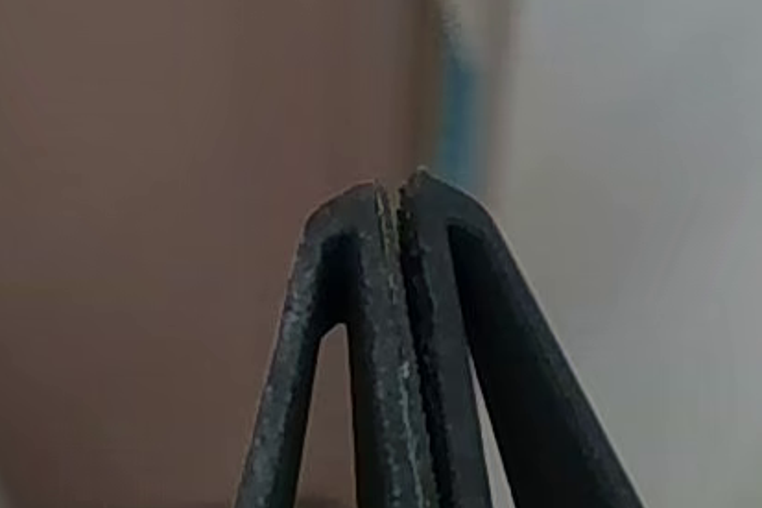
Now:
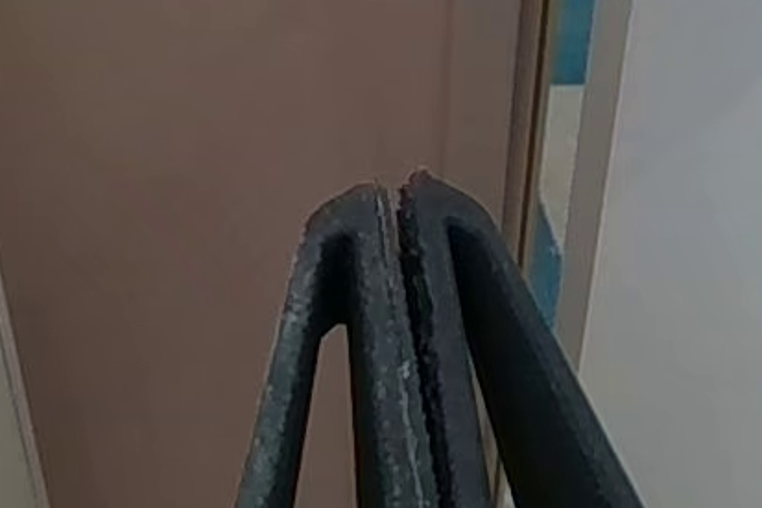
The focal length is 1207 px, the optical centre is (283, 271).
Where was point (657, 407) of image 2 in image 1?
[566, 254]
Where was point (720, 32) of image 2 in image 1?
out of view
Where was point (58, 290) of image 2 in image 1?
out of view
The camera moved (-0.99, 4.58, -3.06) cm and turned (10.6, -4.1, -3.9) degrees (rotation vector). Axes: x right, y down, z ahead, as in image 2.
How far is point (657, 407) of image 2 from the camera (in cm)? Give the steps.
Same point in image 1: (566, 254)
Lens distortion: small
With the camera's turn undone = (566, 254) rotated by (-10.6, 4.1, 3.9) degrees = (657, 504)
Parallax in y = 504 - 407 = 97 px
Pixels from centre = 504 - 271 = 233 px
Depth = (focal length * move down - pixels from centre * move ahead) / parallax = (1207 * 4.58 - 233 * (-3.06)) / 97 = (5528.06 - (-712.98)) / 97 = 6241.04 / 97 = 64.3 cm
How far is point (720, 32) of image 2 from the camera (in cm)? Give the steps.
Same point in image 1: out of view, so can't triangulate
Depth by eye ~ 51.4 cm
